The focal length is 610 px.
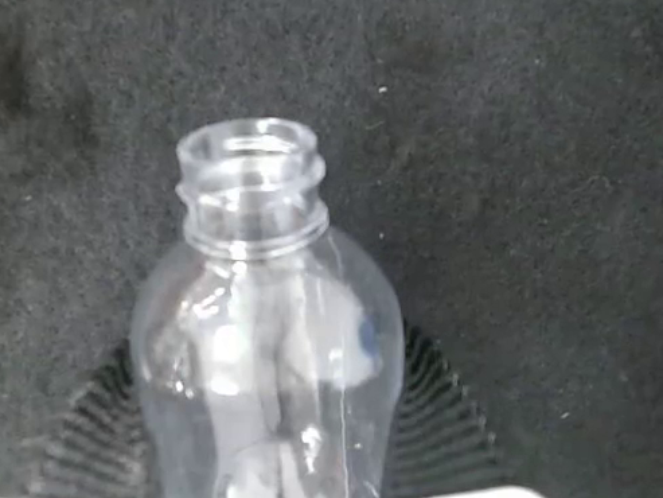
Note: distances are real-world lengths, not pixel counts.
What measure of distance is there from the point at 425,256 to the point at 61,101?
0.08m

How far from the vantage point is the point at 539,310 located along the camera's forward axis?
0.458ft

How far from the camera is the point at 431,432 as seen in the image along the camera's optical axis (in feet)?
0.32

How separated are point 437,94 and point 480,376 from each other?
0.06 metres

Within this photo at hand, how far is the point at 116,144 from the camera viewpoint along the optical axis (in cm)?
12.7

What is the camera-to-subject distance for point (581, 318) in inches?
5.53

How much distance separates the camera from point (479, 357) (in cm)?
14.2

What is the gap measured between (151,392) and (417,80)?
0.08 meters

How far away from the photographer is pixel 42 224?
0.13 m

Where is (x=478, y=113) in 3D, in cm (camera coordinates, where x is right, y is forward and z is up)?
(3.1, 13.0, 2.9)

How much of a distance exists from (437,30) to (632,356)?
0.09 metres

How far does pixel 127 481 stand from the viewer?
0.09 meters

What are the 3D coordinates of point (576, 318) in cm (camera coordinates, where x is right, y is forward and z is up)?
(5.5, 14.1, -1.6)

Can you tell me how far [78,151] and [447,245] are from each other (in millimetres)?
82

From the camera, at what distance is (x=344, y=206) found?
13.2cm

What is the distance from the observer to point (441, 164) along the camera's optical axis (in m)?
0.13

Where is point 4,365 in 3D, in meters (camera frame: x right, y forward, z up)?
(-0.074, 0.135, -0.026)

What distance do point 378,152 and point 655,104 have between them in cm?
5.9
